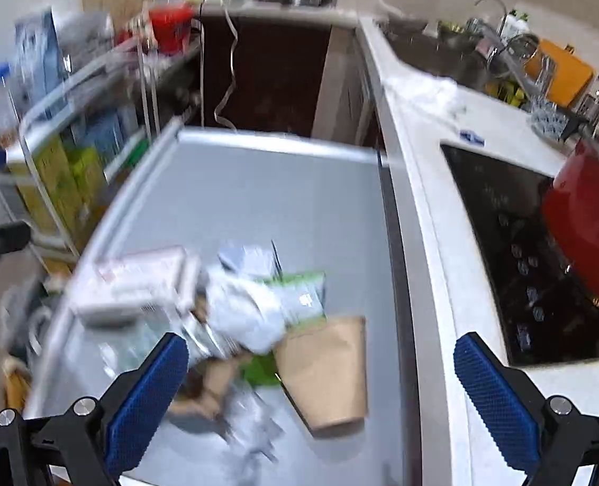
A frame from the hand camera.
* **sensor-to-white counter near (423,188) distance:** 12.1 in
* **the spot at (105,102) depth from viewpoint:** 28.3 in
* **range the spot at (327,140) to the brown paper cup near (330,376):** 56.3 in
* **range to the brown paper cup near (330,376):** 9.6 in
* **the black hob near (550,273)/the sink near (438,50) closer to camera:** the black hob
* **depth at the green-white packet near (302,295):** 13.0 in
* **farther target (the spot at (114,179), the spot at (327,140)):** the spot at (327,140)
